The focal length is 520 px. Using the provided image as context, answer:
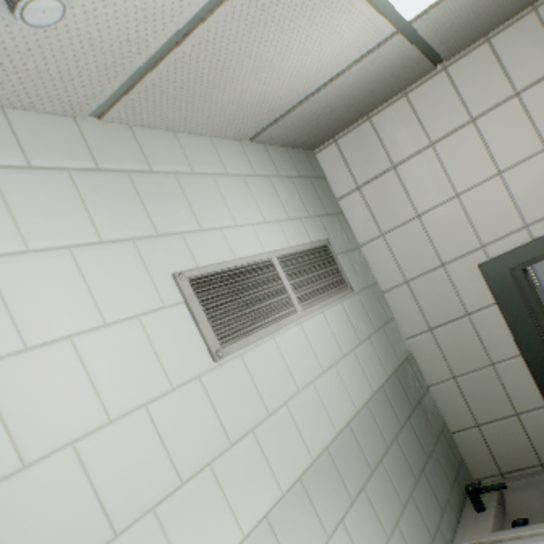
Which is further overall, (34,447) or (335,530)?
(335,530)

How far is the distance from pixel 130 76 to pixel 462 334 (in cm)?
233

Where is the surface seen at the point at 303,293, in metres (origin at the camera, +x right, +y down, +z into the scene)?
(0.16, 0.11, 2.44)

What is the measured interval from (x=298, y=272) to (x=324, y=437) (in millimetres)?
795

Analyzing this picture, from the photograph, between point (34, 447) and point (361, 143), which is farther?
point (361, 143)

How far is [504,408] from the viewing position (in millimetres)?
3011

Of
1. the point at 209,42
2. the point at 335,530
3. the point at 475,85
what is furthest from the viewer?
the point at 475,85

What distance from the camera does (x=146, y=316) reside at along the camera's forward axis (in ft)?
5.33

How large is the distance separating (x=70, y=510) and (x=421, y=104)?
2727 mm

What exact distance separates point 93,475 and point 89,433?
0.34ft

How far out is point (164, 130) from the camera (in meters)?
2.15

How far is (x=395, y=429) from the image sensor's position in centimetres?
261

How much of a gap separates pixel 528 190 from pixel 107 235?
88.9 inches

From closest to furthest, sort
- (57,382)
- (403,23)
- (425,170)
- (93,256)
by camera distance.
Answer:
(57,382), (93,256), (403,23), (425,170)

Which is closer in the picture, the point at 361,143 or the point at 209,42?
the point at 209,42

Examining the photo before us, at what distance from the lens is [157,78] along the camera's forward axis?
178 cm

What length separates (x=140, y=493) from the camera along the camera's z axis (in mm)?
1330

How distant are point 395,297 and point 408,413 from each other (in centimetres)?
77

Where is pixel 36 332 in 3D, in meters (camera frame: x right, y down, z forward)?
(-0.58, 0.16, 1.32)

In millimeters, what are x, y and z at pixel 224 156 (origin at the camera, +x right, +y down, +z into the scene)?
(-212, -525, 2445)

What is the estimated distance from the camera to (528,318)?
286cm

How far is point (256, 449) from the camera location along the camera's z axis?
1.74 metres

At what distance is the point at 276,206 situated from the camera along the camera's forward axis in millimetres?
2636
